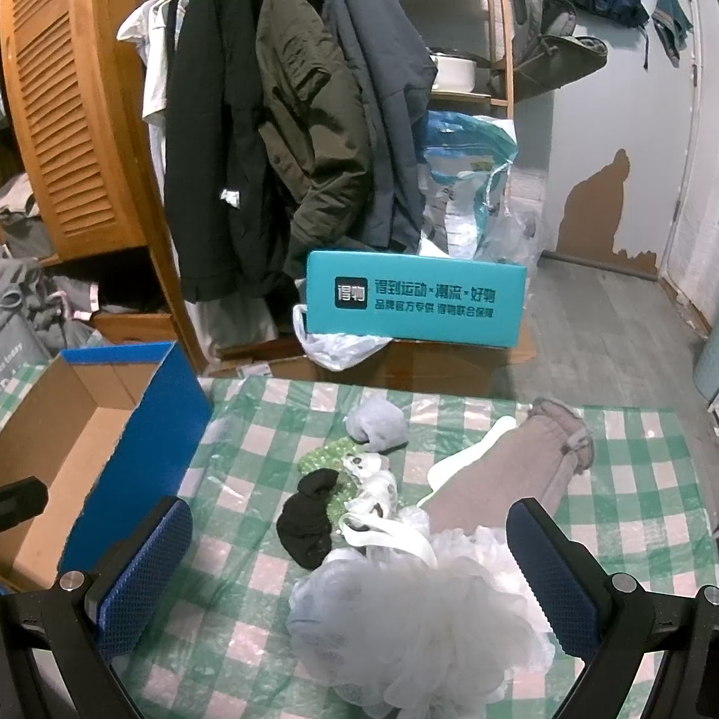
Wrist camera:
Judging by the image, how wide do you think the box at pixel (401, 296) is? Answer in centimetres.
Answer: My estimate is 13 cm.
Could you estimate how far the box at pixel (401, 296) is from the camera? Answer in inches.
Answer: That's 22 in.
